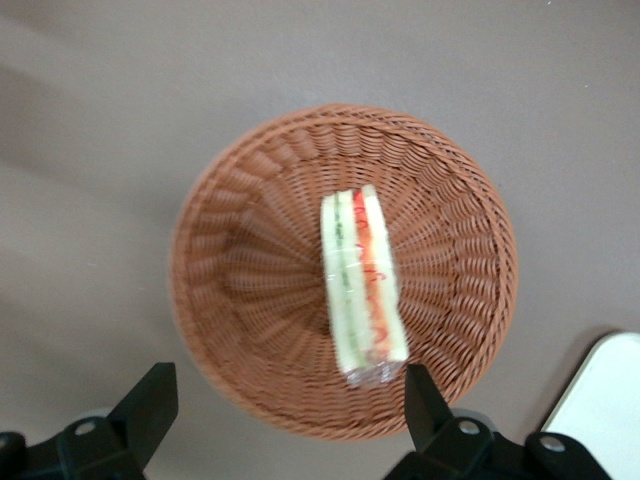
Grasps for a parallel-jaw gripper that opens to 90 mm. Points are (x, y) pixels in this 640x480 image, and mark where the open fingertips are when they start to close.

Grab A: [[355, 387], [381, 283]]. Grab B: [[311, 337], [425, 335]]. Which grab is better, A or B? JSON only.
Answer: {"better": "B", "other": "slips"}

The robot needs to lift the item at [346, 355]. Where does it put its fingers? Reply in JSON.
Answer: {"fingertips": [[322, 325], [410, 312]]}

